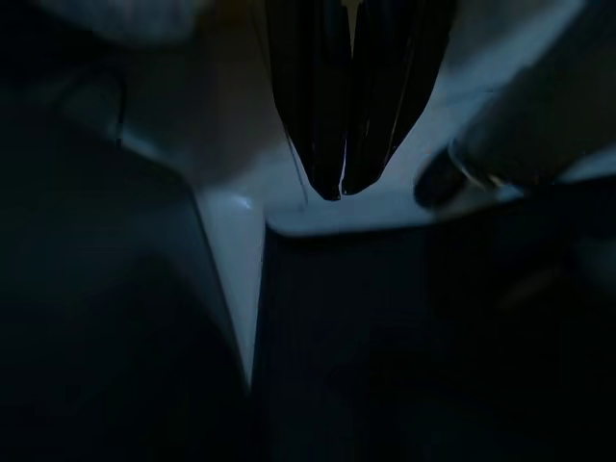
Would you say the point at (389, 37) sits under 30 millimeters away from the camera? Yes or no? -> No.
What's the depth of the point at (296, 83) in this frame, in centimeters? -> About 7.8 centimeters.
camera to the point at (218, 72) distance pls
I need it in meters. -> About 0.820 meters.
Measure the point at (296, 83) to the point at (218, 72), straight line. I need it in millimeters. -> About 820 millimeters.
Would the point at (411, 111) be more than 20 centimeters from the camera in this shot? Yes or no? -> No.
